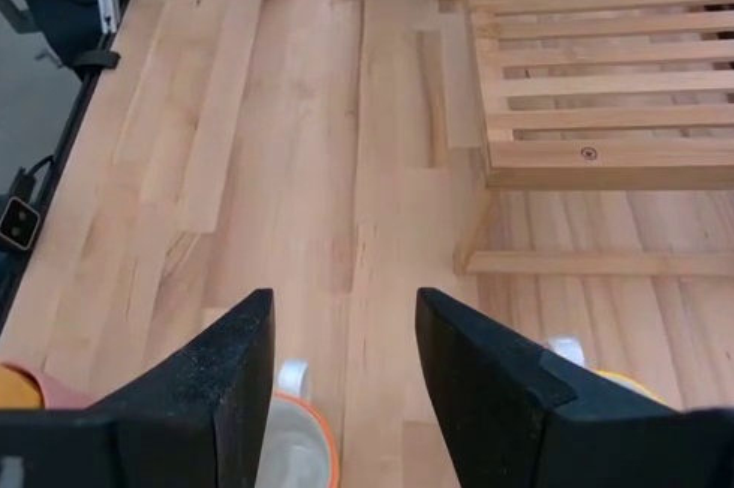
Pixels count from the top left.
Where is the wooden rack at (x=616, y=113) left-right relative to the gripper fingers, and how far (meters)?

0.18 meters to the right, roughly.

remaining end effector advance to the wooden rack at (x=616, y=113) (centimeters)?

That'd be 21 centimeters.

